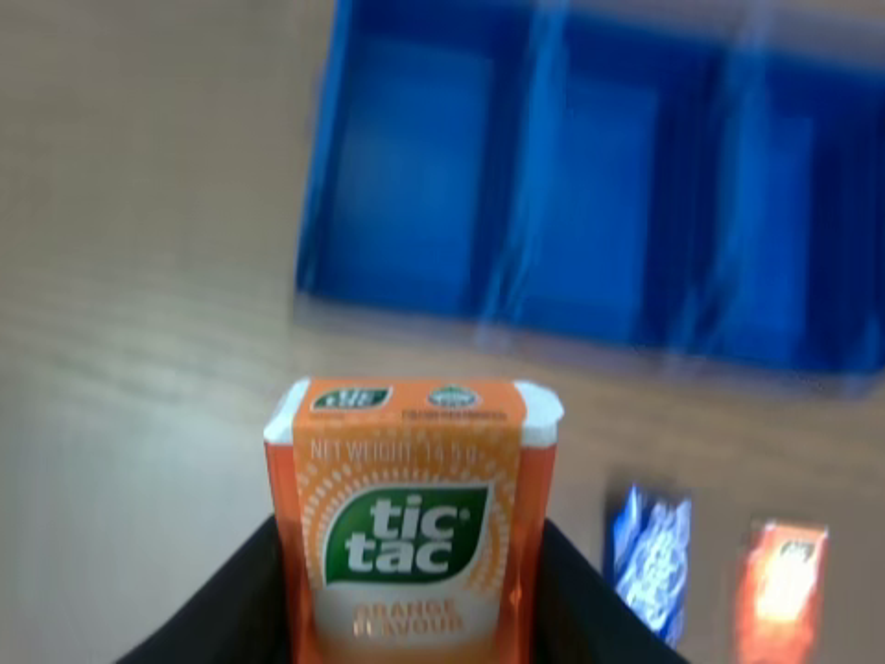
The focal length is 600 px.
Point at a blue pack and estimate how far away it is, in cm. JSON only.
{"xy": [653, 552], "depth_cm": 31.9}
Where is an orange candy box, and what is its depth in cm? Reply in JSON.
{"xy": [415, 517], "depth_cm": 6.7}
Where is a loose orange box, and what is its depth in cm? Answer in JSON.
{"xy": [782, 589], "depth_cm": 34.4}
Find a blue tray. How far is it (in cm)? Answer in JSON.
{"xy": [531, 220], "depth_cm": 25.8}
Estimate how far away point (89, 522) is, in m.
0.300
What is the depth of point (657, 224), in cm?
34.2
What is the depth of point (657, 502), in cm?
33.6
